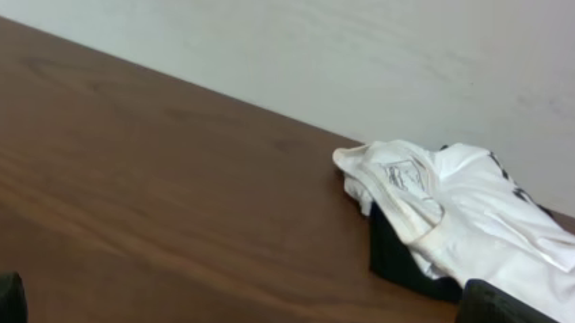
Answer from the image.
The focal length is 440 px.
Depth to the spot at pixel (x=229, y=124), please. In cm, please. 54.5 cm
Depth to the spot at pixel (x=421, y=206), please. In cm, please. 41.8 cm
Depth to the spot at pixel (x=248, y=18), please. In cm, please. 56.6 cm
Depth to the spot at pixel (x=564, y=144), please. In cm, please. 61.1 cm
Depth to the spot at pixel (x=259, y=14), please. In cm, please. 56.2 cm
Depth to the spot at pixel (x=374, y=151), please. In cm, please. 49.7 cm
